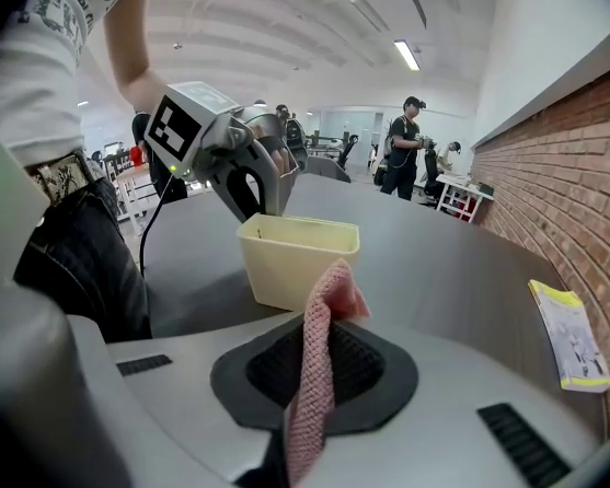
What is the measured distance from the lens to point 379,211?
47.5cm

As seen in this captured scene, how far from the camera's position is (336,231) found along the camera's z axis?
18.0 centimetres

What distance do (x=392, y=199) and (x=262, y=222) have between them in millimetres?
584

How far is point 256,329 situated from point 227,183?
0.175m

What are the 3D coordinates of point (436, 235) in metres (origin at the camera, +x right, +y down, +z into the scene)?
(0.347, -0.015, 0.358)

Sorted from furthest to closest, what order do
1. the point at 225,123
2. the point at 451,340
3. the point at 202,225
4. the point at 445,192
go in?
the point at 445,192 > the point at 202,225 > the point at 451,340 > the point at 225,123

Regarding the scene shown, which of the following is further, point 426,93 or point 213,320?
point 426,93

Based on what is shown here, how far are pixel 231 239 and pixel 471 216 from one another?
2.123m

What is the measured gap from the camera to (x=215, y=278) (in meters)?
0.243

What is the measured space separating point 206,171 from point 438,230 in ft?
1.799

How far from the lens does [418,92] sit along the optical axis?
288.6 cm

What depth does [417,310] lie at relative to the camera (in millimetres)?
193

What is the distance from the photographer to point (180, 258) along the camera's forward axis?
275mm

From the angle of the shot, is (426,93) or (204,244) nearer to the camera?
(204,244)

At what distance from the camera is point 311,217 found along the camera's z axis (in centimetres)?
43.2

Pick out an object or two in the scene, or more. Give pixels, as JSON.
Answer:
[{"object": "pink cloth", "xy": [334, 290]}]

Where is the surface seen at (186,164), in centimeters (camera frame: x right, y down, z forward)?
(-13.3, -8.4, 14.9)

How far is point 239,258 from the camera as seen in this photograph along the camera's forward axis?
0.284 meters
